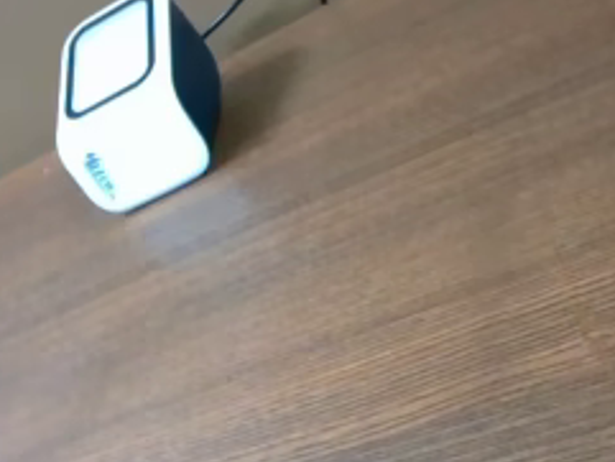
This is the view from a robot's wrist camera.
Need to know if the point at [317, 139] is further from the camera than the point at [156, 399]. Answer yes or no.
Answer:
Yes
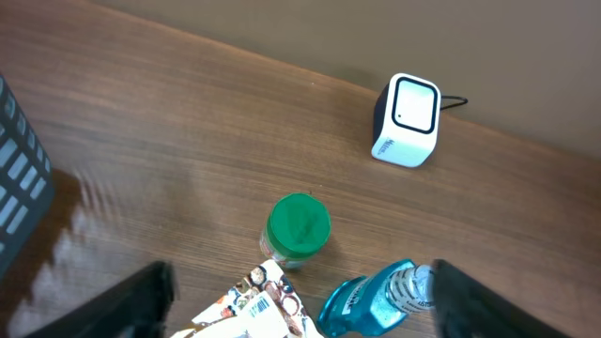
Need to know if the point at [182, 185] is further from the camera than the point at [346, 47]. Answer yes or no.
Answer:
No
